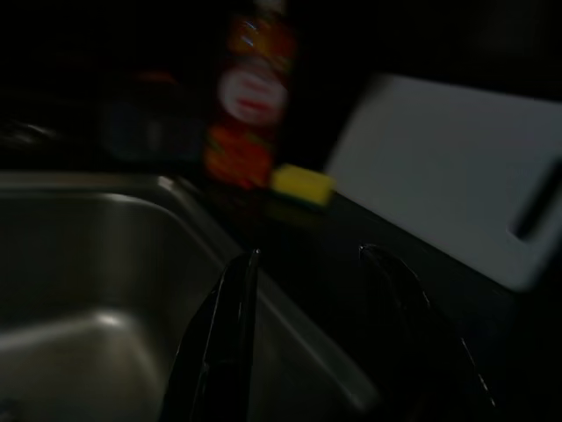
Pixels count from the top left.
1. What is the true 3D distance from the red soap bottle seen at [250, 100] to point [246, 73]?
31 mm.
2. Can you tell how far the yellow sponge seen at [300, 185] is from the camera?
459 mm.
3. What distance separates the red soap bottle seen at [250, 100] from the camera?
425 mm.
